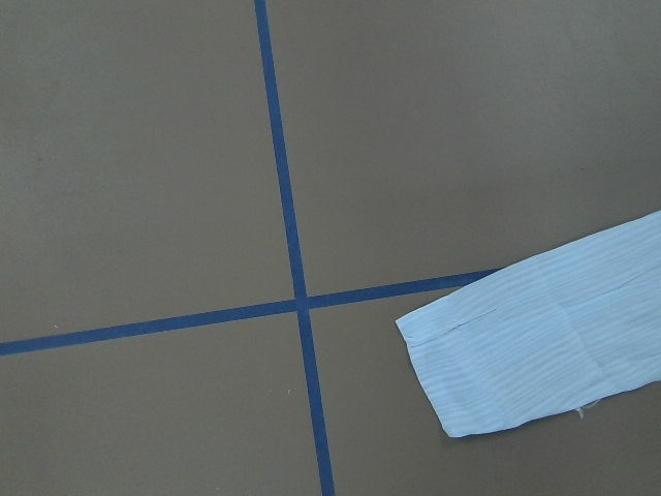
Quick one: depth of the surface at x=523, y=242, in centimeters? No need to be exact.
40

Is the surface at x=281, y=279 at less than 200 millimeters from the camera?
no

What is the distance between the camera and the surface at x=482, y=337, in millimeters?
387

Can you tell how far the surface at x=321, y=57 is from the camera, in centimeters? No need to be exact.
43

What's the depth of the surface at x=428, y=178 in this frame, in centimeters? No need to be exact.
41

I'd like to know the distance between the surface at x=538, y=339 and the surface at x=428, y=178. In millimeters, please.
160

